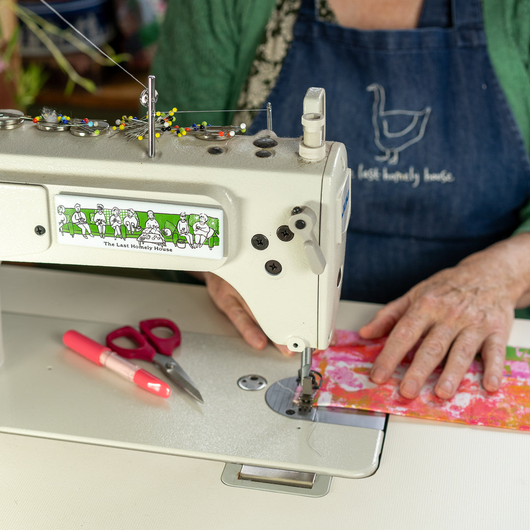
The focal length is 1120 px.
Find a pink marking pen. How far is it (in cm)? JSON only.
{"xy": [114, 362], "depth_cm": 105.3}
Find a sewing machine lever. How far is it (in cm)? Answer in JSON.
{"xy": [307, 234], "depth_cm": 90.3}
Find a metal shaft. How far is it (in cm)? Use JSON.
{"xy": [150, 114], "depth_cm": 92.3}
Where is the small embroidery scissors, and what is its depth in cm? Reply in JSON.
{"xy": [155, 350], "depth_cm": 108.1}
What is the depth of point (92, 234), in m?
0.94
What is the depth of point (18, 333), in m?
1.12
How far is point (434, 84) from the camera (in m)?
1.30
